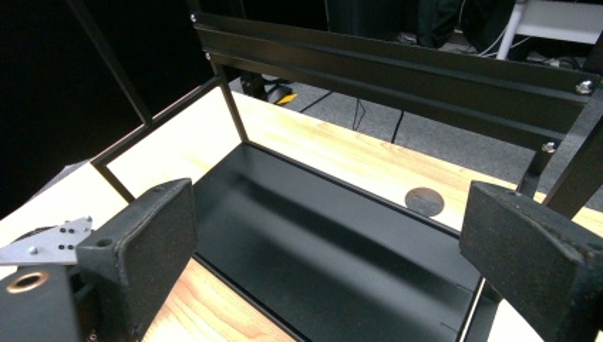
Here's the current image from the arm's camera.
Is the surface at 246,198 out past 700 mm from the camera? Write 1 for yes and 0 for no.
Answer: 0
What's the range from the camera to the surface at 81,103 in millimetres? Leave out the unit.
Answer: 1113
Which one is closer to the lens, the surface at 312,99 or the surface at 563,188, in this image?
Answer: surface at 563,188
